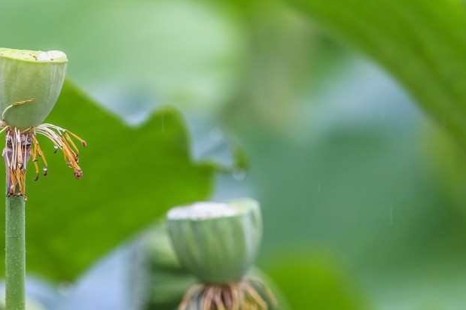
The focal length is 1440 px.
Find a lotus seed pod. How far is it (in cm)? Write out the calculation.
Location: (216, 238)
Edge pixels: (171, 240), (260, 235)
Size in pixels = √((260 − 171)² + (240 − 235)²) = 89 px
Physical size ≈ 4.8 cm
Depth = focal length × physical size / size in pixels = 1440 × 4.8 / 89 = 77.7 cm
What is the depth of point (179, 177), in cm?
101.3
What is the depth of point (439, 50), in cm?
99.5
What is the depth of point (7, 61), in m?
0.57
